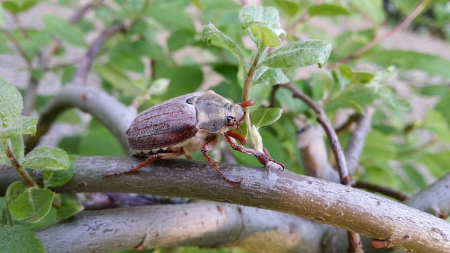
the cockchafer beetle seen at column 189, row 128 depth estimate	127 mm.
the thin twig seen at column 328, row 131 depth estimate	128 mm.
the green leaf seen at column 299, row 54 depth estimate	102 mm.
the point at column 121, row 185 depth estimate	115 mm.
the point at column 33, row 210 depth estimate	108 mm.
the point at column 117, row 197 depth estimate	126 mm.
